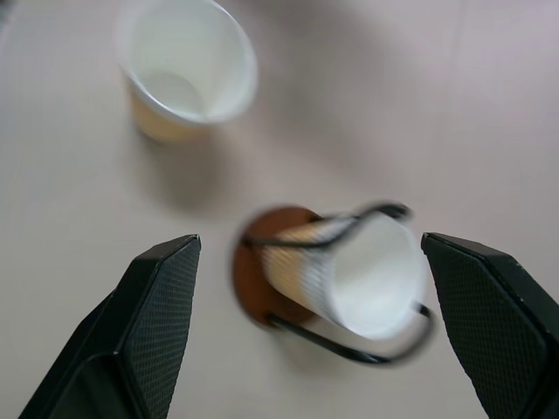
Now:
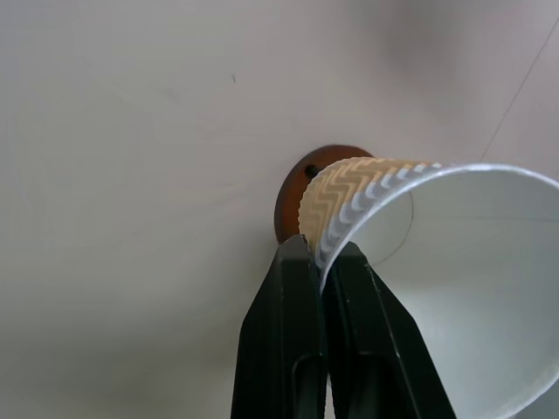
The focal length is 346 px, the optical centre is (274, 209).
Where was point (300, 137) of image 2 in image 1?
[239, 213]
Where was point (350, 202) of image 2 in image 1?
moved
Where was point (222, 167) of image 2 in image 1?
hidden
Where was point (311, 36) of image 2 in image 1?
[225, 132]
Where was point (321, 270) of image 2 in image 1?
on the gripper
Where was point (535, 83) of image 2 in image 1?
[446, 109]
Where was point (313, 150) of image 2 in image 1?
[254, 220]
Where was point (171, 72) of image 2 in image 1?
[114, 191]
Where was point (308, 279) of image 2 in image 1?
on the gripper
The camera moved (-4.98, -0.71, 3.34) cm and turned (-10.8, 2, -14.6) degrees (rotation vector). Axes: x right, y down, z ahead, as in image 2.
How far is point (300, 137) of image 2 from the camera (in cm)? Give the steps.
Match in image 1: (239, 213)
Lens distortion: small
Corrected for the turn = (239, 213) rotated by (10.8, -2, 14.6) degrees = (235, 137)
Disparity in x = 235 − 300 = -65 px
Pixels from centre = 235 − 274 = -39 px
Depth = (focal length × move right − pixels from centre × move ahead) / disparity = (346 × (-4.98) − (-39) × 3.34) / (-65) = (-1723.08 − (-130.26)) / (-65) = -1592.82 / (-65) = 24.5 cm
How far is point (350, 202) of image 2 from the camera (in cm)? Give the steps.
Match in image 1: it moved, so can't triangulate
Estimated depth ≈ 7.6 cm
